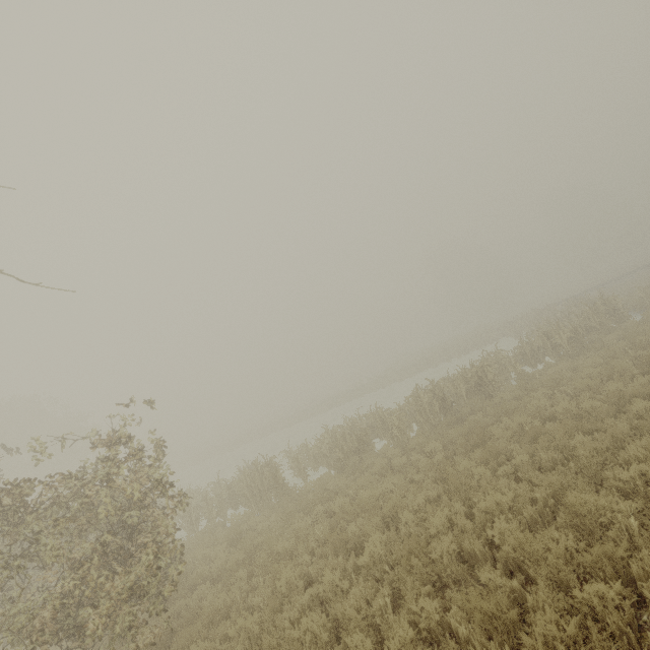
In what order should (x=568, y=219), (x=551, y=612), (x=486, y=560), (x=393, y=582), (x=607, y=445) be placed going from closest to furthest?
(x=551, y=612) → (x=486, y=560) → (x=393, y=582) → (x=607, y=445) → (x=568, y=219)

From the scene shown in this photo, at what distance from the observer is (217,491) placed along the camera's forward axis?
14969 mm

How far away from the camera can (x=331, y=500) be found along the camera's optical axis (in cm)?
1077

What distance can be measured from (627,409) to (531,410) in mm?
2008

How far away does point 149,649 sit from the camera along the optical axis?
6.70 m

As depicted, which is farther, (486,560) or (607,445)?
(607,445)

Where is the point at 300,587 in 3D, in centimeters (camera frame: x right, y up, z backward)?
(-50, -529, -654)

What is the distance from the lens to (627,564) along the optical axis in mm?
4090

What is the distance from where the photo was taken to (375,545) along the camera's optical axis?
681cm

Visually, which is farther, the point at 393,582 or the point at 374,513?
the point at 374,513

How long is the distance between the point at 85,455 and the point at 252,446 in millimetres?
18551

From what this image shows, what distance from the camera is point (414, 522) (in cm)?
710

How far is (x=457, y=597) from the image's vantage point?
4.71 metres

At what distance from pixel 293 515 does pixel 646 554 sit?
8.76 metres

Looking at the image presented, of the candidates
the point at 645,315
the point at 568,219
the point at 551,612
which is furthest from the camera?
the point at 568,219

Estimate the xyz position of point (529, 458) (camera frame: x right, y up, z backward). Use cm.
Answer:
(483, -315, -766)

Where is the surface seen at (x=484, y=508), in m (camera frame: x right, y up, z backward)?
(2.99, -3.43, -6.08)

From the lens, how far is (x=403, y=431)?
43.2 feet

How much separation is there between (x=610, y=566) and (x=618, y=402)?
19.3 ft

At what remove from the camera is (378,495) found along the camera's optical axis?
8875mm

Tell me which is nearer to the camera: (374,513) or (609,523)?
(609,523)
